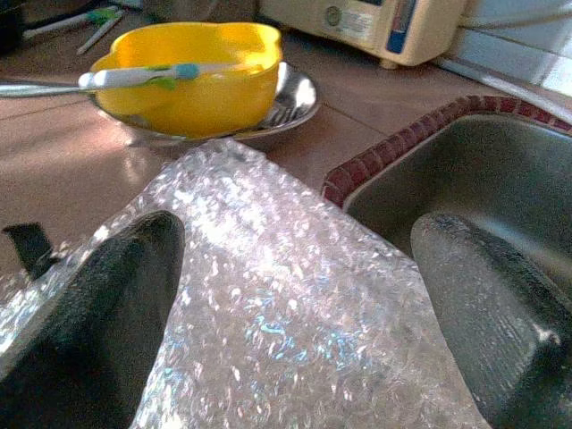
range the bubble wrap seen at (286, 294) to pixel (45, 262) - 12 centimetres
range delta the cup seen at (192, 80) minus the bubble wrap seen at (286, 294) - 7 centimetres
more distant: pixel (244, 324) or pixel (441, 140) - Pixel (441, 140)
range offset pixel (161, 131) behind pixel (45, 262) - 5 centimetres
